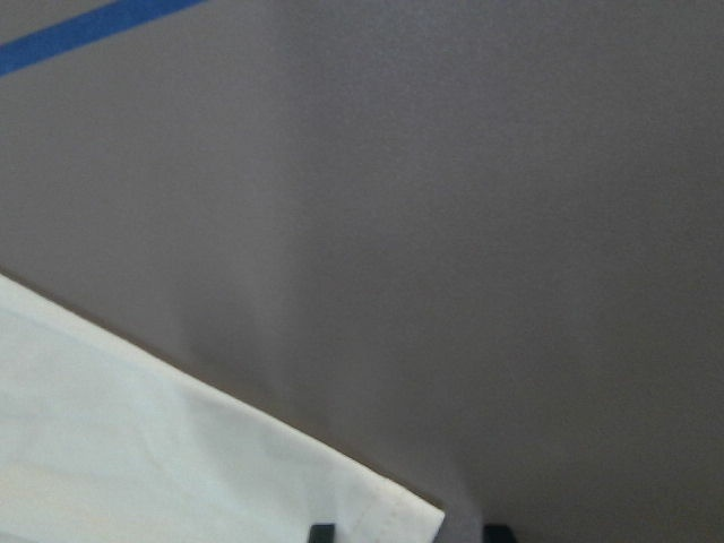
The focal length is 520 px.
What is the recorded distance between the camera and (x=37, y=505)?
7.18 inches

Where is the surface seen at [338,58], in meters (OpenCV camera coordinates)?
(-0.007, -0.062, 0.153)

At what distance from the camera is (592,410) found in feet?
0.469

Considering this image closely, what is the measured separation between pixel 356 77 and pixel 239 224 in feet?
0.186

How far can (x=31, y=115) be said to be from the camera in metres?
0.177

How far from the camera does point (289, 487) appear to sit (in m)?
0.162

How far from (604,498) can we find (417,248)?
0.281ft

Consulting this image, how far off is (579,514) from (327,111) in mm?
135

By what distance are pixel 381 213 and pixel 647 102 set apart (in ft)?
0.249

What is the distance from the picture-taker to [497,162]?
145 mm

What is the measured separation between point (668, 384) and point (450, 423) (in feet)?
0.193

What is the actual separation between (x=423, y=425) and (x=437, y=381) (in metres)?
0.014

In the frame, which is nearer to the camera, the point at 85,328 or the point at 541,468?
the point at 541,468

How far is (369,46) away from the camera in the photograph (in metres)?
0.151

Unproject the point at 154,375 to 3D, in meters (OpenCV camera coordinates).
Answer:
(-0.068, 0.034, 0.170)

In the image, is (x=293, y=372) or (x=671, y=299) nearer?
(x=671, y=299)

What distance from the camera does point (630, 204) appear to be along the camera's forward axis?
13.9 centimetres

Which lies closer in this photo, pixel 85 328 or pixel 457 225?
pixel 457 225

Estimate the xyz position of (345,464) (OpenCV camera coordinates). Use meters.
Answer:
(-0.005, 0.059, 0.158)

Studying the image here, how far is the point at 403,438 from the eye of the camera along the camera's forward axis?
15.4cm

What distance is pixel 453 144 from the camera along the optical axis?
14.8 cm
